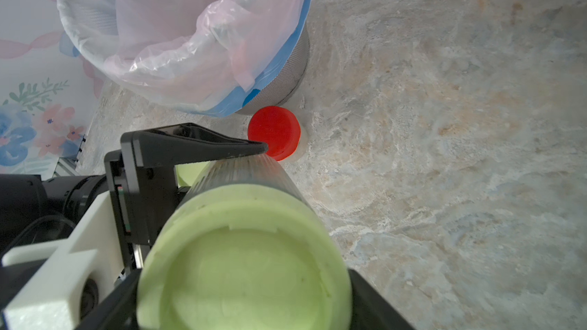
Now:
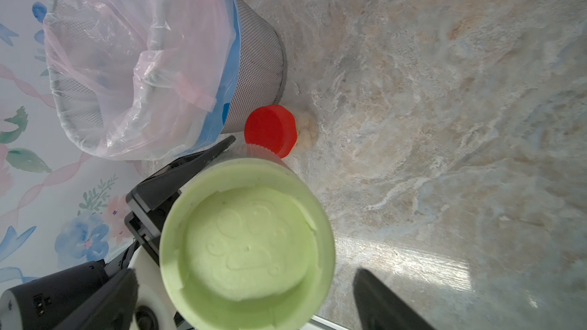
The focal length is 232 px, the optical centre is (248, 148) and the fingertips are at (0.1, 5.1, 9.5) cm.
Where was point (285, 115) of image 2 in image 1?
[295, 127]
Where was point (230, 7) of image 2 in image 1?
[305, 0]
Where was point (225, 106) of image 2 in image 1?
[254, 91]
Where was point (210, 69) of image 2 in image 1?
[264, 51]
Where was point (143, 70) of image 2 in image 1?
[217, 18]
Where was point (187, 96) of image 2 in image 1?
[234, 65]
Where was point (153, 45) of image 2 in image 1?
[240, 0]
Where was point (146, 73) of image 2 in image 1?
[219, 23]
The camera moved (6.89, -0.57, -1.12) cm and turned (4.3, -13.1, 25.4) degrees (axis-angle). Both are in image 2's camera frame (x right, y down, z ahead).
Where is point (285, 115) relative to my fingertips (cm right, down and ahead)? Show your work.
In image 1: (295, 127)
Lens distortion: small
With the camera's turn undone = (295, 127) rotated by (-4.3, 13.1, -25.4) degrees = (341, 112)
Shift in x = 341 − 285 = 56 px
Pixels from centre = 341 − 248 = 93 px
Depth = (focal length × move right − pixels from centre × move ahead) ÷ shift = (232 × 6.89 − 93 × (-1.12)) ÷ 56 = (1598.48 − (-104.16)) ÷ 56 = 1702.64 ÷ 56 = 30.4 cm
Right of the camera ≈ 4.9 cm
Down from the camera ≈ -4.1 cm
Offset = (right, down, depth) − fingertips = (4.9, -4.1, 30.4) − (0.1, 5.1, 9.5) = (4.8, -9.2, 20.9) cm
Would closing now pinch that exact spot? no
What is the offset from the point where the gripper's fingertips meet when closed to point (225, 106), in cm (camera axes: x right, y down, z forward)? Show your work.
In image 1: (254, 91)
Lens distortion: small
With the camera's turn undone = (254, 91) rotated by (-4.3, 13.1, -25.4) degrees = (284, 99)
Shift in x = 284 − 225 = 59 px
Pixels from centre = 284 − 248 = 36 px
Depth = (focal length × move right − pixels from centre × move ahead) ÷ shift = (232 × 6.89 − 36 × (-1.12)) ÷ 59 = (1598.48 − (-40.32)) ÷ 59 = 1638.8 ÷ 59 = 27.8 cm
Right of the camera ≈ -2.7 cm
Down from the camera ≈ -4.8 cm
Offset = (right, down, depth) − fingertips = (-2.7, -4.8, 27.8) − (0.1, 5.1, 9.5) = (-2.8, -9.9, 18.3) cm
Would closing now pinch that exact spot? no
